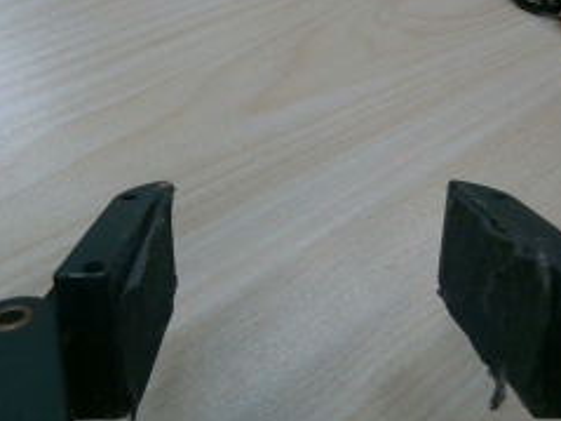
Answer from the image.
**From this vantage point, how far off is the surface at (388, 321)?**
0.127m.

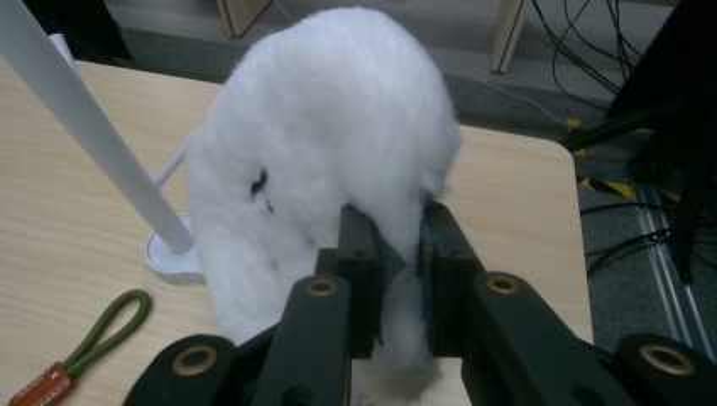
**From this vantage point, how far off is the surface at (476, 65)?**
1.511m.

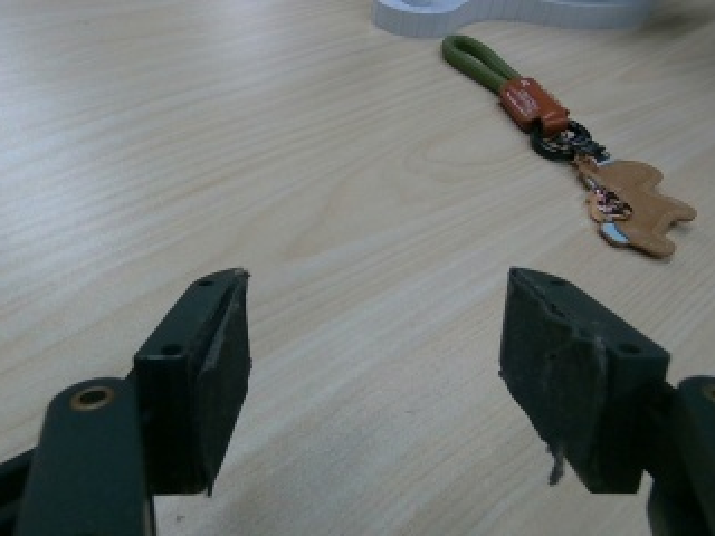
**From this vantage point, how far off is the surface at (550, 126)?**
0.233m.

